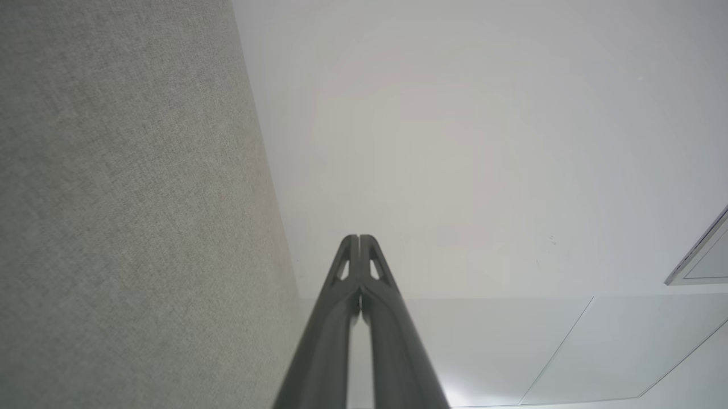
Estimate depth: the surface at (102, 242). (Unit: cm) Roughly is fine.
That's 14 cm.
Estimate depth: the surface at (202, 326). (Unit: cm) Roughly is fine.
That's 22 cm.
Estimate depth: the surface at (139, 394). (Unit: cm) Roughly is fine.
That's 16 cm.
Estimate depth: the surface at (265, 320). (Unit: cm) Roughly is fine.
That's 34 cm.
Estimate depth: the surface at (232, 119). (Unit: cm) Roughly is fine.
That's 28 cm.
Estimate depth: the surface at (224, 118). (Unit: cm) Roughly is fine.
That's 26 cm.
